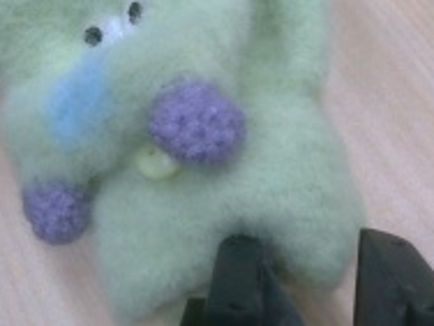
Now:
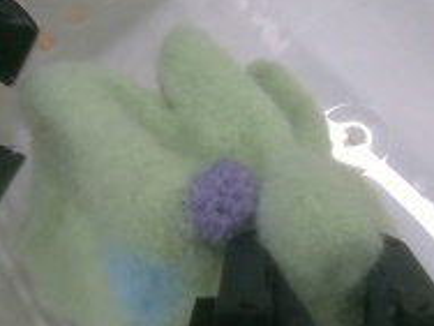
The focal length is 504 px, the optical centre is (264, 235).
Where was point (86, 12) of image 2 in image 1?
out of view
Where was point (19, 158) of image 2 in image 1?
moved
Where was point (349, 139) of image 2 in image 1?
out of view
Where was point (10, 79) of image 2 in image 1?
moved
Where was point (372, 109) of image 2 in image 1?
out of view
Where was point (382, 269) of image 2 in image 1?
on the gripper
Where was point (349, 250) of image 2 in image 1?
moved
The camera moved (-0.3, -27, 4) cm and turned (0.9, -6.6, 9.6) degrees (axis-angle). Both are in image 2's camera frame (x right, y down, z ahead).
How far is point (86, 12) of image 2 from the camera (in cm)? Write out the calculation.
Match in image 1: out of view, so can't triangulate
Depth ≈ 18.4 cm
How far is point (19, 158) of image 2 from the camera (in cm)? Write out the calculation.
Match in image 1: it moved, so can't triangulate
Depth ≈ 9.9 cm
